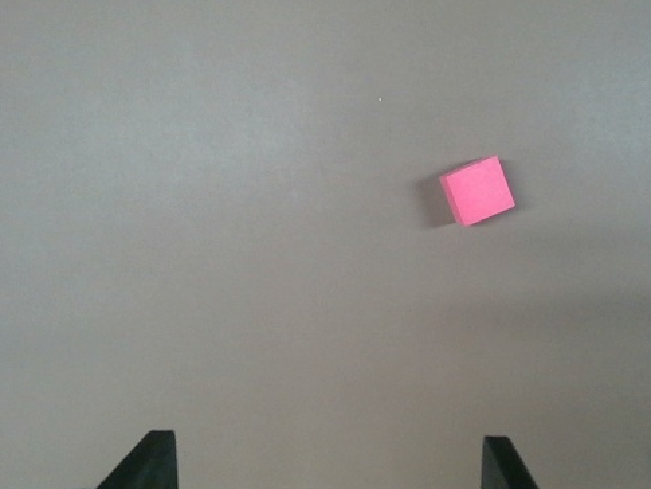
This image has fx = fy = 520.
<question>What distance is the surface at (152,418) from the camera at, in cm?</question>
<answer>The surface at (152,418) sits about 69.7 cm away.</answer>
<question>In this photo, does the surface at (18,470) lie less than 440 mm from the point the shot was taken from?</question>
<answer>no</answer>
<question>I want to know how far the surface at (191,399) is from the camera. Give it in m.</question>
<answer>Maybe 0.687 m.</answer>
